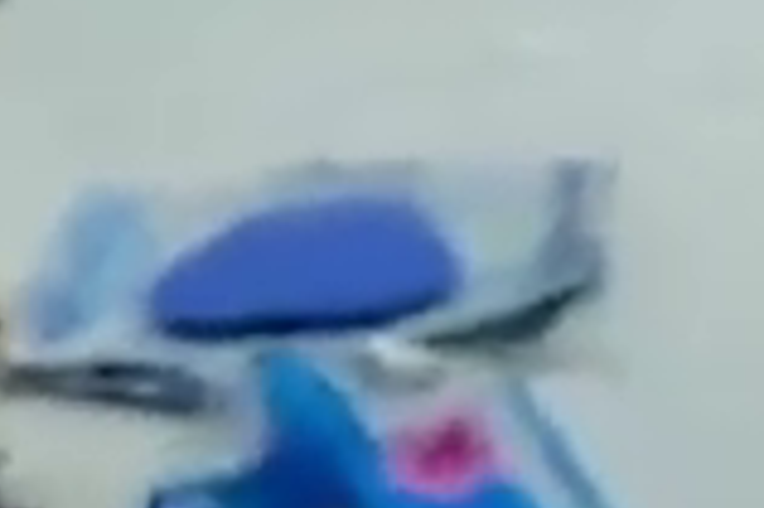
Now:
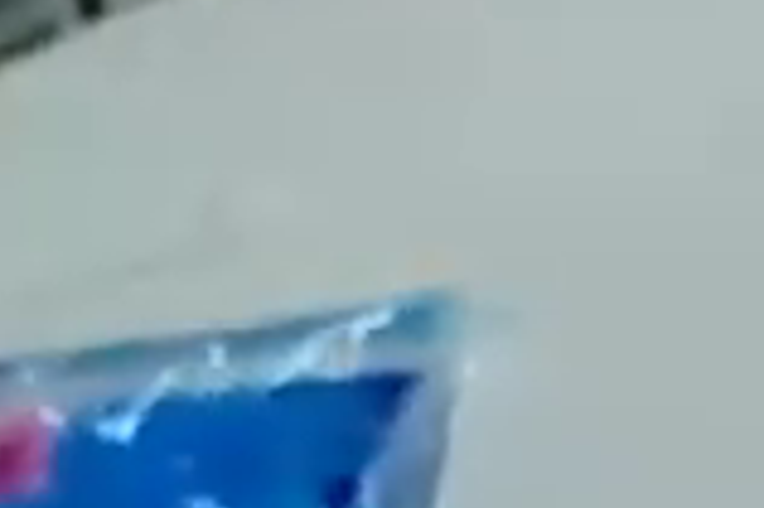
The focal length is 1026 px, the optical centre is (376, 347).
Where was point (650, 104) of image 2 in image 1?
out of view
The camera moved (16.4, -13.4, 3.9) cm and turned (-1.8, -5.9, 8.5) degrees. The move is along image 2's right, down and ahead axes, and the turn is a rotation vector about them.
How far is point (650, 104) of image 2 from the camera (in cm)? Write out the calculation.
Match in image 1: out of view, so can't triangulate
Depth ≈ 39.6 cm
